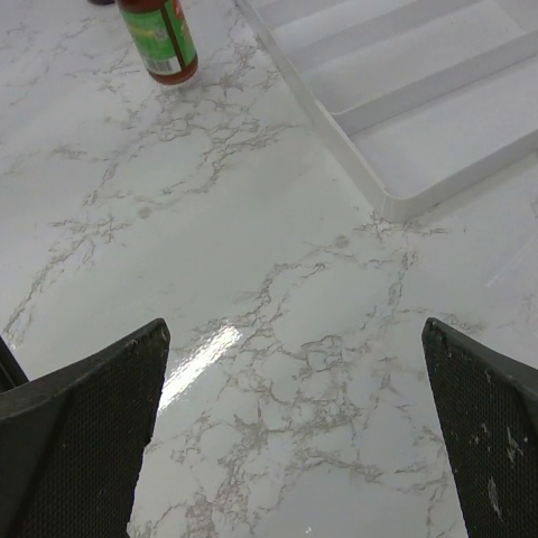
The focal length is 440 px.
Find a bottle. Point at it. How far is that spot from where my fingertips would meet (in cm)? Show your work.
Where the fingertips would meet: pixel (294, 331), depth ≈ 14.9 cm
Bottle: pixel (156, 22), depth ≈ 38.4 cm
Forward = object depth - fingertip depth = 38.4 - 14.9 = 23.5 cm
Right of the fingertips ≈ -12.5 cm
Down from the fingertips ≈ -23.9 cm
Total distance = √(forward² + right² + down²) = √(23.5² + (-12.5)² + (-23.9)²) = 35.8 cm
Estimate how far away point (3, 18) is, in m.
0.559
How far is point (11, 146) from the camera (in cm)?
47.4
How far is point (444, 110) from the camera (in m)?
0.446
